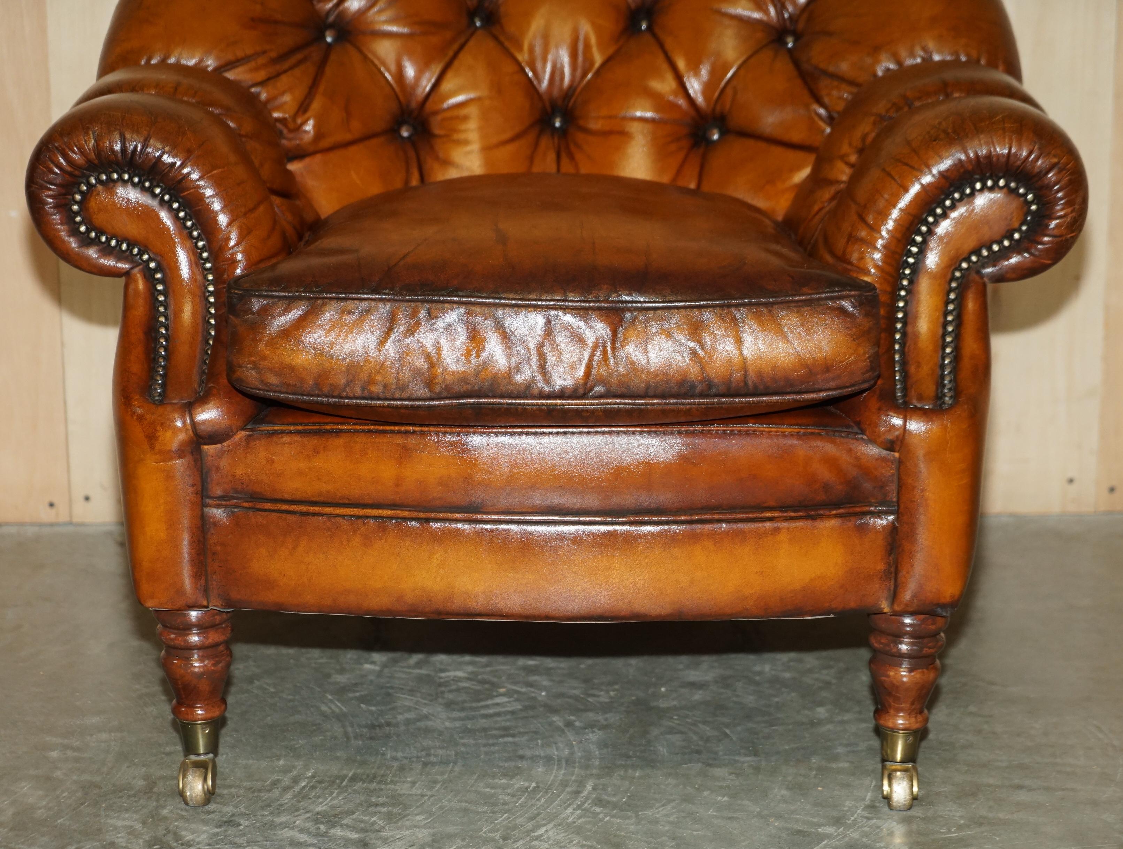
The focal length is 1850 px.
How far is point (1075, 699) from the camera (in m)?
1.69
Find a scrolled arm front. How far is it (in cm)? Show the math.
Pixel: (929, 269)
Opposite edges: (924, 610), (947, 62)
Size in the image = √((947 - 924)² + (610 - 62)²) = 548 px
True size ≈ 42.7 cm
Distance from the camera = focal length × true size / size in the image = 1850 × 42.7 / 548 = 144.2 cm
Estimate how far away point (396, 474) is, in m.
1.43
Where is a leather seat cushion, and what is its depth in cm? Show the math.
Pixel: (552, 309)
Opposite edges: (228, 309), (875, 309)
Size in the image = 875 - 228 = 647 px
True size ≈ 48.8 cm
Distance from the camera = focal length × true size / size in the image = 1850 × 48.8 / 647 = 139.5 cm
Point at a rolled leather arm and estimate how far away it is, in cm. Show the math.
Pixel: (169, 211)
Opposite edges: (128, 70), (222, 427)
Size in the image = √((222 - 128)² + (427 - 70)²) = 369 px
True size ≈ 28.7 cm
Distance from the camera = focal length × true size / size in the image = 1850 × 28.7 / 369 = 143.9 cm
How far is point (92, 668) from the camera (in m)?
1.74
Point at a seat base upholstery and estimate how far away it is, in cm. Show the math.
Pixel: (552, 520)
Opposite edges: (209, 520), (894, 520)
Size in the image = 894 - 209 = 685 px
True size ≈ 53.1 cm
Distance from the camera = focal length × true size / size in the image = 1850 × 53.1 / 685 = 143.4 cm
